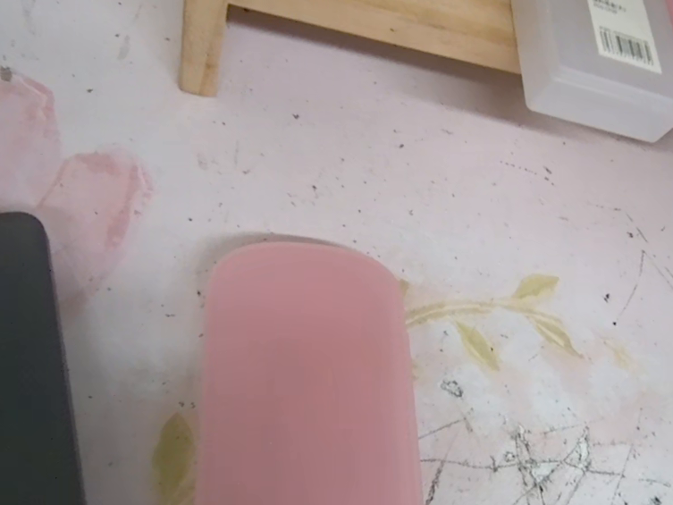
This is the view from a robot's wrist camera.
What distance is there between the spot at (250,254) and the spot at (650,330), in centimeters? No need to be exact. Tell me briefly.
Roughly 20 cm in a straight line.
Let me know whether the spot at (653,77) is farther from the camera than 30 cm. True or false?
false
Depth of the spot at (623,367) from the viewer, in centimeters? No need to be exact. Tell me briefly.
Approximately 27 cm.
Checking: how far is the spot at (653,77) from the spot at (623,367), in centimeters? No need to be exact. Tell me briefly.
They're about 13 cm apart.
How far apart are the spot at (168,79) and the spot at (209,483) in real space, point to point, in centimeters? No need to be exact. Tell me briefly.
Close to 16 cm.
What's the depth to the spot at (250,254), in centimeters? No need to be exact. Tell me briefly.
Somewhere near 23 cm.
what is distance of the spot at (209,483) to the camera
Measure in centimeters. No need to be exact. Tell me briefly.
The depth is 20 cm.
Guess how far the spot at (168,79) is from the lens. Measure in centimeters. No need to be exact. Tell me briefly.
The depth is 28 cm.
